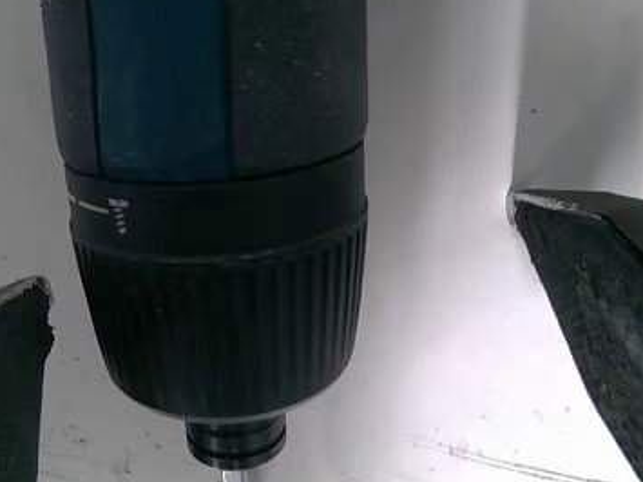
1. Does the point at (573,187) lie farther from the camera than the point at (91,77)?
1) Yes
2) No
1
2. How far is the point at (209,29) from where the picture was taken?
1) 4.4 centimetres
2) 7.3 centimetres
2
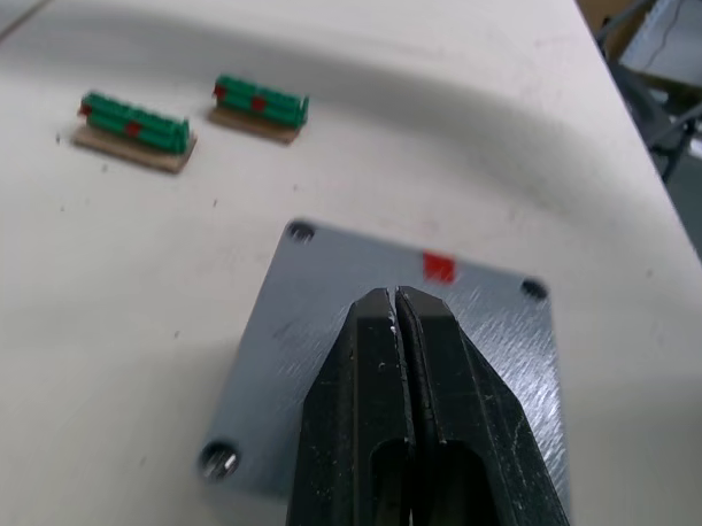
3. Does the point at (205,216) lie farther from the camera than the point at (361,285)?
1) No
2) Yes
2
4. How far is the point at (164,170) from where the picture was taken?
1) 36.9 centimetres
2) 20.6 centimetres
2
